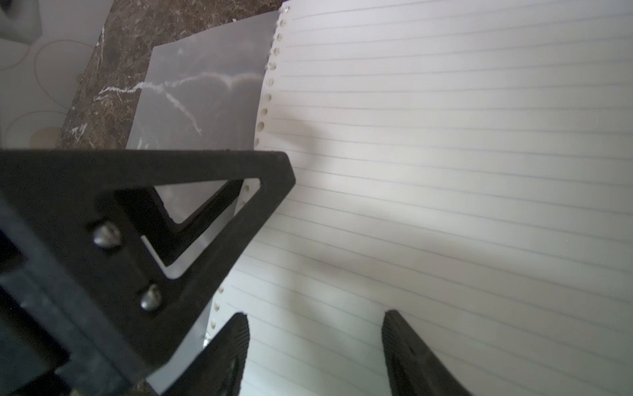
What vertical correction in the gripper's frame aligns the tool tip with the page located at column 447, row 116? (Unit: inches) Up by 2.9 in.
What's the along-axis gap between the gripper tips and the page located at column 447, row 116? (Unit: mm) Approx. 47 mm.
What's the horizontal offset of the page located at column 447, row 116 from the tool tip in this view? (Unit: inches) Right by 2.4 in.
